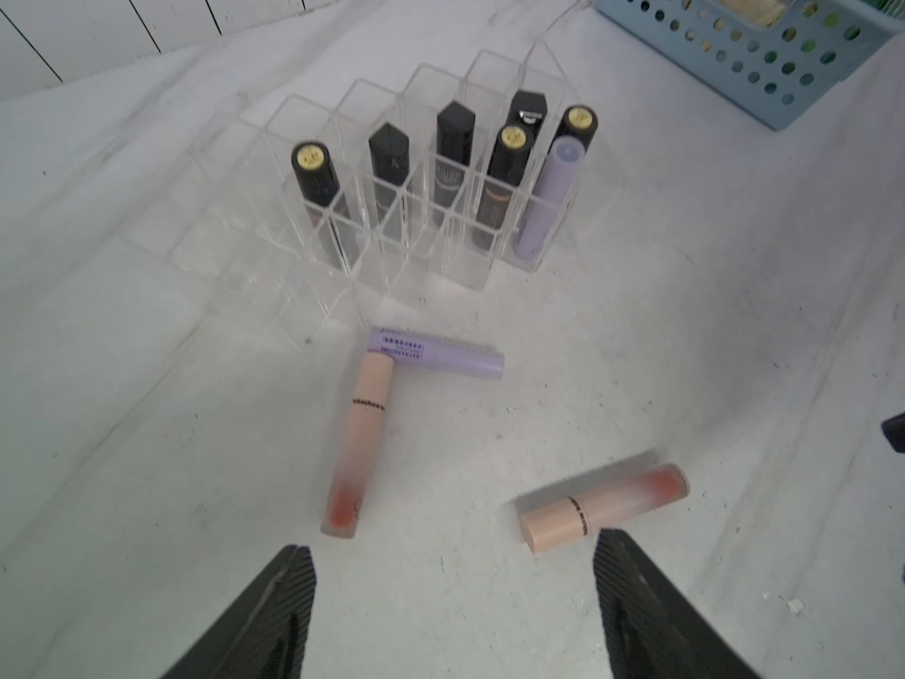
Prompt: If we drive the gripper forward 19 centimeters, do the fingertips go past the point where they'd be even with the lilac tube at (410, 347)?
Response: yes

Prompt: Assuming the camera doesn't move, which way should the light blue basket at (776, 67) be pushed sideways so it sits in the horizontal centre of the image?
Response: left

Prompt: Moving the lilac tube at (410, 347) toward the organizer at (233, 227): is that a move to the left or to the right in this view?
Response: left

